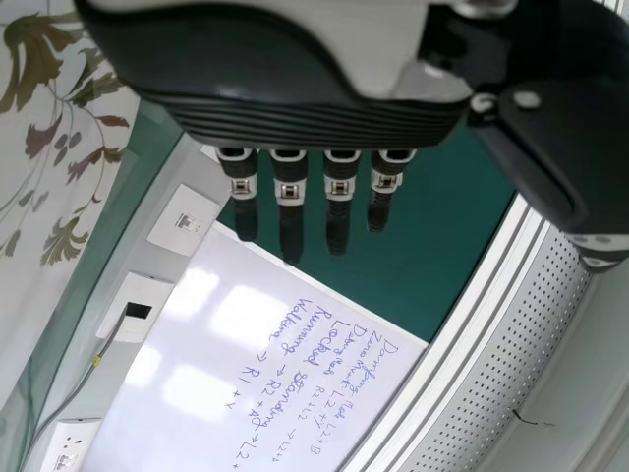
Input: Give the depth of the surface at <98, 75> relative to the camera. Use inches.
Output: It's 6.5 inches away.
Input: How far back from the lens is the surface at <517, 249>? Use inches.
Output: 31.3 inches, roughly.
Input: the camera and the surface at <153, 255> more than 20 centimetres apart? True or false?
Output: true
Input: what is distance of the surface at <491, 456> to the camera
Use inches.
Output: Approximately 33.9 inches.
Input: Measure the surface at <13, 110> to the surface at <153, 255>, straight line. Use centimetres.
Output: Around 40.9 centimetres.
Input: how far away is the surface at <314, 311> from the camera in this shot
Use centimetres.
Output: Approximately 66.5 centimetres.
